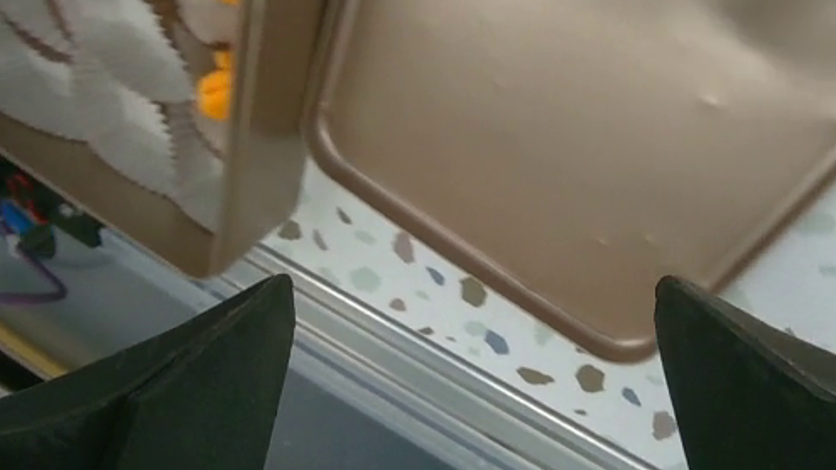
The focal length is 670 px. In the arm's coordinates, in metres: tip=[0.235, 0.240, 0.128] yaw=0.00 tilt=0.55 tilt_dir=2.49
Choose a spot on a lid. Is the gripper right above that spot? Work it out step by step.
Lid: pixel (603, 65)
Spot straight below the gripper: (618, 103)
Offset right in the picture ~ -0.007 m
Offset up in the picture ~ 0.013 m
Picture right, in the arm's axes = (cos(yaw), sin(yaw)) = (cos(0.00), sin(0.00)) = (1.000, 0.000)
Picture up, in the arm's axes = (-sin(yaw), cos(yaw)) = (0.000, 1.000)
Move = offset right * picture right + offset up * picture up = -0.007 * (1.000, 0.000) + 0.013 * (0.000, 1.000) = (-0.007, 0.013) m
Target = tip + move = (0.235, 0.240) + (-0.007, 0.013) = (0.228, 0.253) m
Length of the move = sqrt((-0.007)**2 + 0.013**2) = 0.015 m
Lined up (within 0.02 m)? 0.015 < 0.02, so yes
